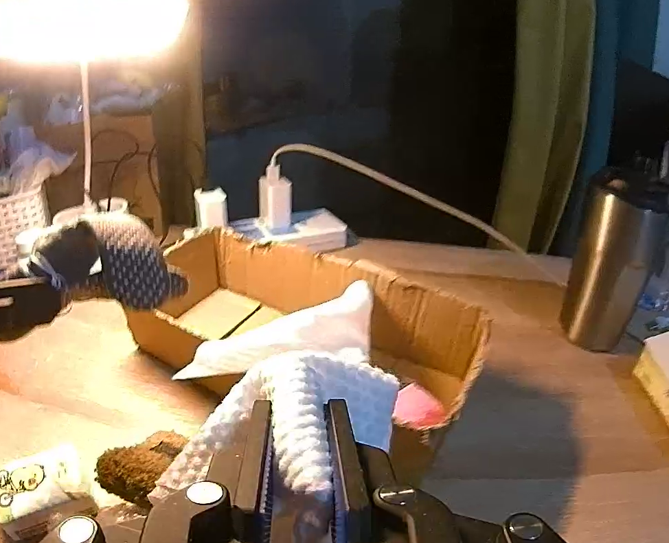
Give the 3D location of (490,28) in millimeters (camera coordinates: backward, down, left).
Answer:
(-804, -555, -364)

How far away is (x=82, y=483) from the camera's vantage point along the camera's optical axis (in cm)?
19.2

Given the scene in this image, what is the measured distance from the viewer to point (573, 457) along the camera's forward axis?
251mm

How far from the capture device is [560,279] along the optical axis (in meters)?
0.48

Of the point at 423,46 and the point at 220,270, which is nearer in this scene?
the point at 220,270

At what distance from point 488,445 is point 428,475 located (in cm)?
5.3

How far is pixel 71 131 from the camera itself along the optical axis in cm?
41.5

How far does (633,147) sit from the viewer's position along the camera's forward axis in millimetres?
1171

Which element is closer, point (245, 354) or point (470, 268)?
point (245, 354)

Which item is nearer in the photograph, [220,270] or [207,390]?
[207,390]

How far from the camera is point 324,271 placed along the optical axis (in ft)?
1.15

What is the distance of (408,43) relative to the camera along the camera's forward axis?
80.7 centimetres

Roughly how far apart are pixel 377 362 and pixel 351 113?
2.100 ft

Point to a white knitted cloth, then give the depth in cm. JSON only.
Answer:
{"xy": [304, 422], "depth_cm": 10.2}

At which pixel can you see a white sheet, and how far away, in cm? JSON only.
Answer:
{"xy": [290, 333], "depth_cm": 22.8}

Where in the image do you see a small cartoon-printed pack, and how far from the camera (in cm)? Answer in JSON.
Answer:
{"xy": [40, 487], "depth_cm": 17.8}

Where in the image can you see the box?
(469, 347)

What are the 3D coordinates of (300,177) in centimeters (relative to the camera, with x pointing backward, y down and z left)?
(-85.3, -19.3, 6.8)

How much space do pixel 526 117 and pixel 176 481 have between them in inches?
36.75

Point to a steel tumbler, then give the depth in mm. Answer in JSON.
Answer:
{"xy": [613, 264], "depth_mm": 314}

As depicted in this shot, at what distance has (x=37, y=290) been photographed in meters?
0.14

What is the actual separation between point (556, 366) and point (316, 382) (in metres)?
0.31
